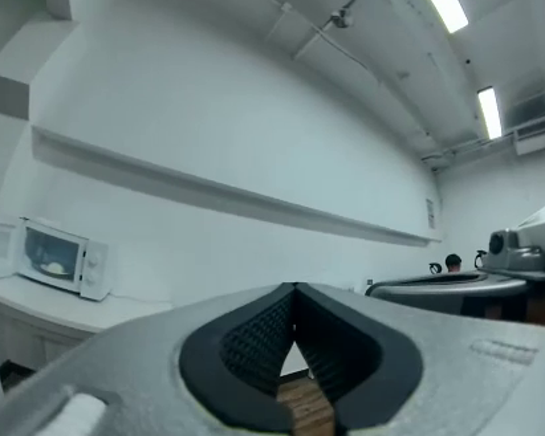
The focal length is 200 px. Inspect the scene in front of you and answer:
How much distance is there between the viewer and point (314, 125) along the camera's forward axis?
1.768m

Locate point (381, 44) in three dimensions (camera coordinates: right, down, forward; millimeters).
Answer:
(1212, -1968, 1548)

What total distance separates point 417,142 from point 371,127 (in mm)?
1364

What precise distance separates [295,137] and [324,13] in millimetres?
1282

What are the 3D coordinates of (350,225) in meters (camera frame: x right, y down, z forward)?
(0.833, 0.100, 2.048)

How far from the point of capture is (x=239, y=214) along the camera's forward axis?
1471mm

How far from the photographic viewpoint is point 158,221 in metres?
1.194

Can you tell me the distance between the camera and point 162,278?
1171 mm

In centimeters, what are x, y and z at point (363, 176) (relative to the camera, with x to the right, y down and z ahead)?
(103.8, -45.3, 208.3)

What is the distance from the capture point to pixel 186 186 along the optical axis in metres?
1.297

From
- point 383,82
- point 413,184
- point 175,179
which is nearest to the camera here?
point 175,179

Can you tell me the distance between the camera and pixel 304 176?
1.618 meters

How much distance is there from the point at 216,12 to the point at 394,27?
1878 millimetres

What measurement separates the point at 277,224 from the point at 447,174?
439.9 centimetres

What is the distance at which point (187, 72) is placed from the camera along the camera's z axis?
1171 millimetres

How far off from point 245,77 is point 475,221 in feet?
15.873

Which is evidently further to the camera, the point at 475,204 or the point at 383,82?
the point at 475,204

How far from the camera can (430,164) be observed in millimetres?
3468

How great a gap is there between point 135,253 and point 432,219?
173.34 inches

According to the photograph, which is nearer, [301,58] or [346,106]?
[301,58]

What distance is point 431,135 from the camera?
2.533 metres

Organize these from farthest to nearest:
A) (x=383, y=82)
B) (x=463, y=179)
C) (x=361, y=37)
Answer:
(x=463, y=179) > (x=383, y=82) > (x=361, y=37)

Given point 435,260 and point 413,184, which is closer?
point 413,184
